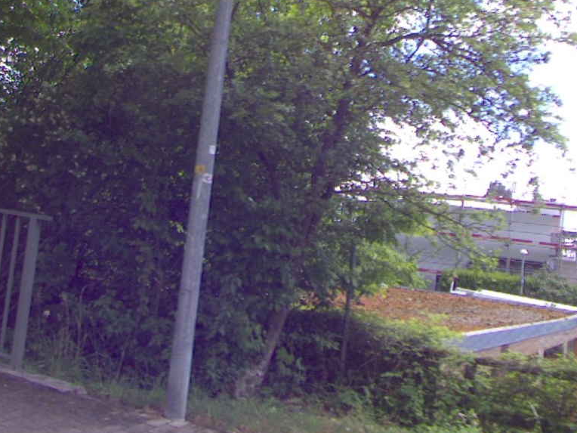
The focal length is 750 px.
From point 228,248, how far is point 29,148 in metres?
2.29

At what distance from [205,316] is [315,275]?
1.39 meters

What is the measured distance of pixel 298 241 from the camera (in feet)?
20.5

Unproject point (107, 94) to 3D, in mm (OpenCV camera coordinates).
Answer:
(-1453, -935, 5850)

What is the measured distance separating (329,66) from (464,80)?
3.99 feet

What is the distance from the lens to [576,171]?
17.9 feet

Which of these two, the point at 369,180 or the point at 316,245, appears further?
the point at 369,180

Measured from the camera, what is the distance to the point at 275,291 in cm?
665

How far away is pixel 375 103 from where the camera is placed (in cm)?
588

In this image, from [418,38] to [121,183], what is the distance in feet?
9.09

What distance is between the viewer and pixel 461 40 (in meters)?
5.59

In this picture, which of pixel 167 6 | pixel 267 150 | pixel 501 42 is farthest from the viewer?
pixel 267 150

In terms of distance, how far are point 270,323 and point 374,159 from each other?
5.21ft

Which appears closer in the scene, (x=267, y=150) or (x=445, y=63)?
(x=267, y=150)

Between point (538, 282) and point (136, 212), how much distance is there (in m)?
29.2

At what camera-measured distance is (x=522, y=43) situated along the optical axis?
215 inches

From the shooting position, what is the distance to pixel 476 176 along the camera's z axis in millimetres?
6277

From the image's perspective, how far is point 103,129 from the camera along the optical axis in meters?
6.61

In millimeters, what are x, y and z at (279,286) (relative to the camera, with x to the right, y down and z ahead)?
(-82, 571, 6363)

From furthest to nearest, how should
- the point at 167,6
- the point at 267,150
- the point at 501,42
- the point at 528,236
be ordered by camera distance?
the point at 528,236 → the point at 267,150 → the point at 501,42 → the point at 167,6

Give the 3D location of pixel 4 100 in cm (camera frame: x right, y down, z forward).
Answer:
(-348, -136, 885)

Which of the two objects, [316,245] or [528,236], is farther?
[528,236]

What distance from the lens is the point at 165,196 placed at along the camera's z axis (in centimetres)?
612
